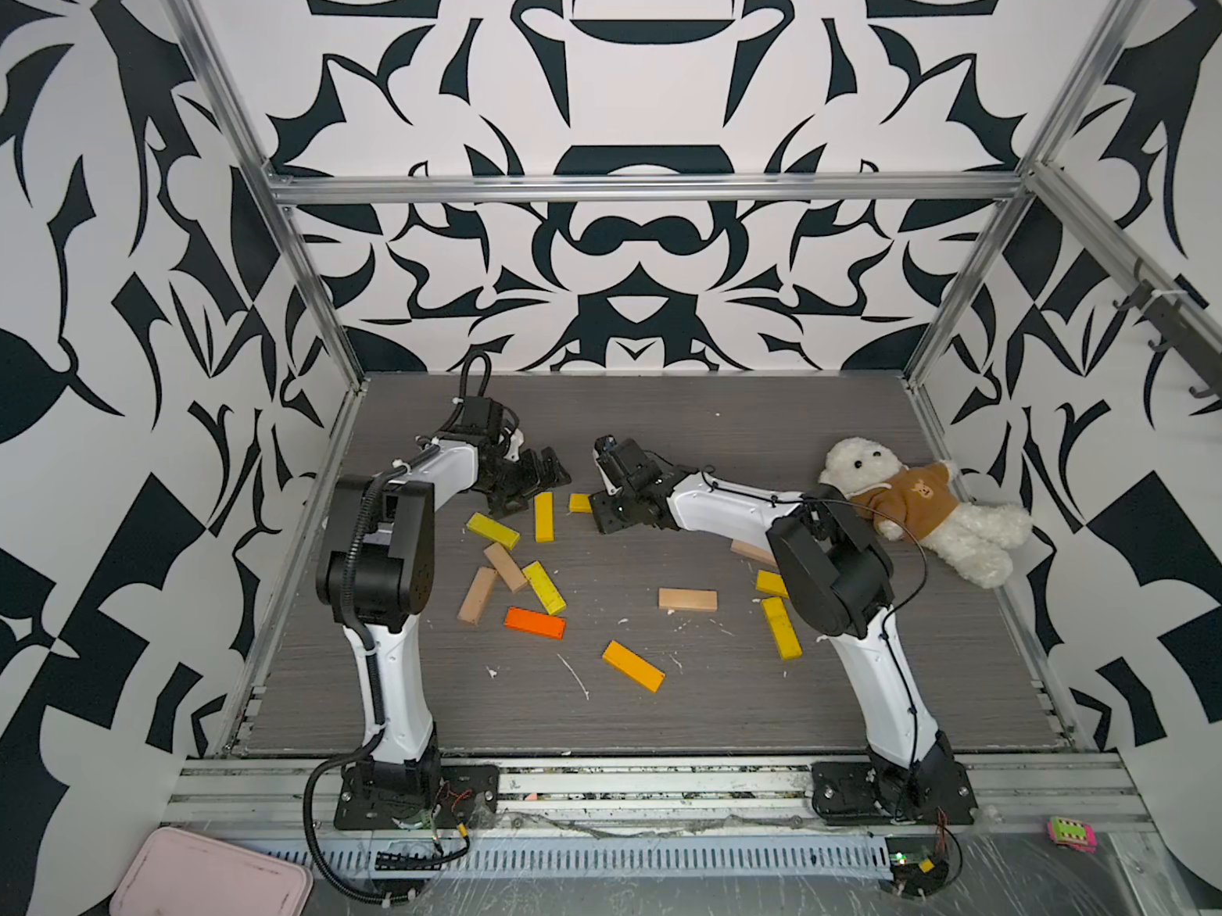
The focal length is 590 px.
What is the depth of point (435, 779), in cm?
68.3
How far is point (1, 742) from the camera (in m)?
0.540
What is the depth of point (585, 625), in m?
0.902
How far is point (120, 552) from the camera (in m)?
0.668
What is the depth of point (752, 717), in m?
0.820
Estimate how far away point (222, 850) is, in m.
0.694
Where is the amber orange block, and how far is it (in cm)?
(636, 669), 85.3 cm
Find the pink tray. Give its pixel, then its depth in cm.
(192, 871), 69.8 cm
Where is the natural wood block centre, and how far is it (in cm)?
(668, 597), 91.8 cm
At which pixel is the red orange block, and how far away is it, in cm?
(518, 618), 90.0 cm
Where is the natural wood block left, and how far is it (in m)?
(472, 607), 0.906 m
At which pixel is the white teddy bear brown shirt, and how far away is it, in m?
(974, 542), 0.906 m
